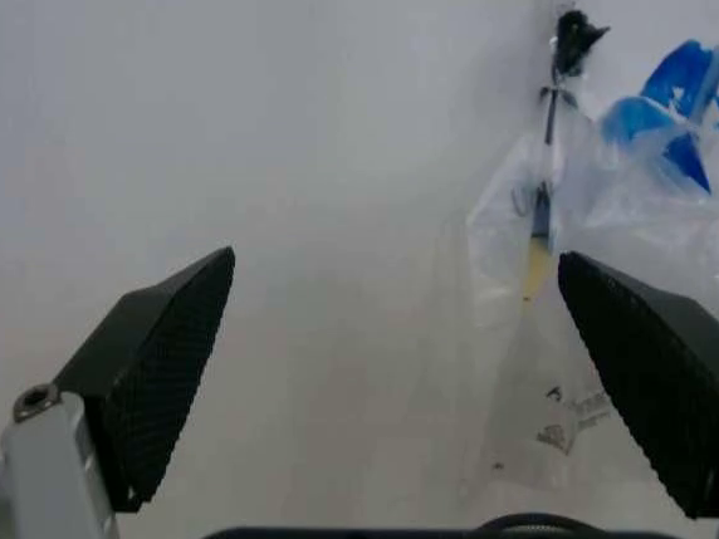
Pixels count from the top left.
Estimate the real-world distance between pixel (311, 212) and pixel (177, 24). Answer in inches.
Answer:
~8.1in.
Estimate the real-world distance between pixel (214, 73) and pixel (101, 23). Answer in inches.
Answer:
~4.6in.
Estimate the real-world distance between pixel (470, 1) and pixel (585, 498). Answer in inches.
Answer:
~21.2in.
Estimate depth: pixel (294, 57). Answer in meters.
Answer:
~0.443m.
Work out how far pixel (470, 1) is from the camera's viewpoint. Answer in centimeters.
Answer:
~44.7cm.
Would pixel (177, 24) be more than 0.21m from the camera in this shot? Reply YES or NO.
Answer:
YES.
